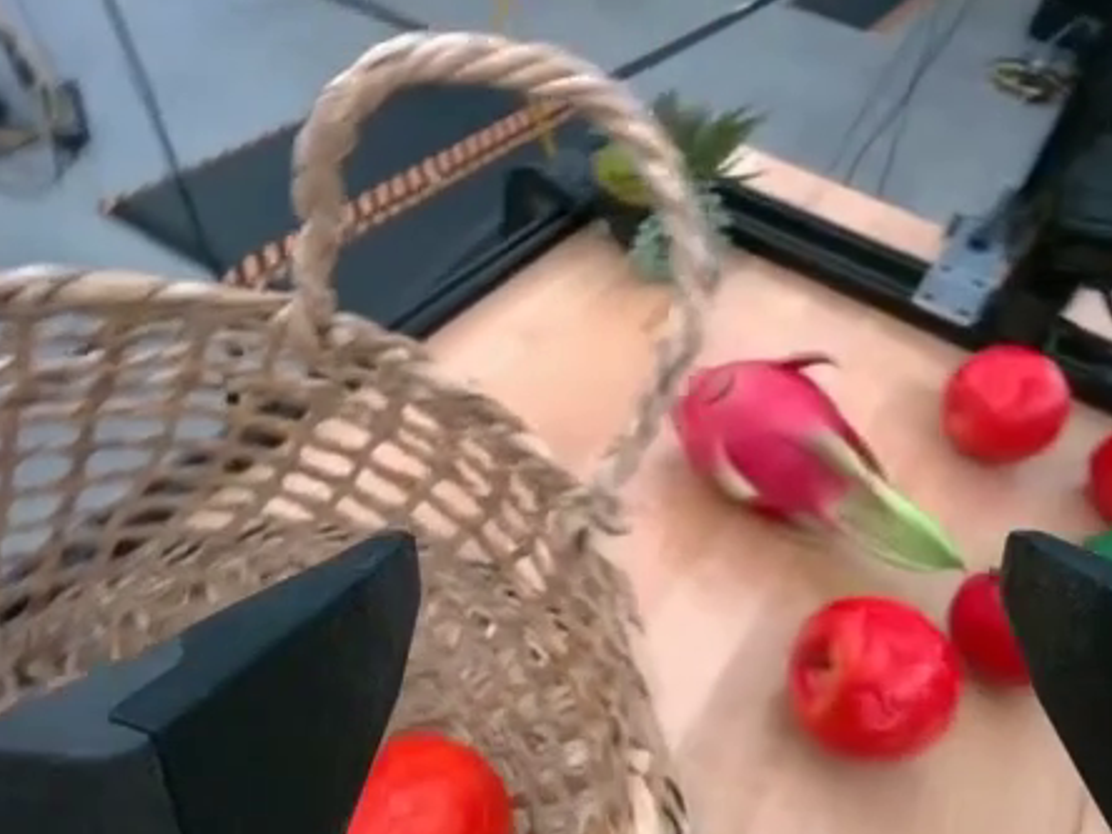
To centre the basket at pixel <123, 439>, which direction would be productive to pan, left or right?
left
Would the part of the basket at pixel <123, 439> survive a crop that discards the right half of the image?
yes
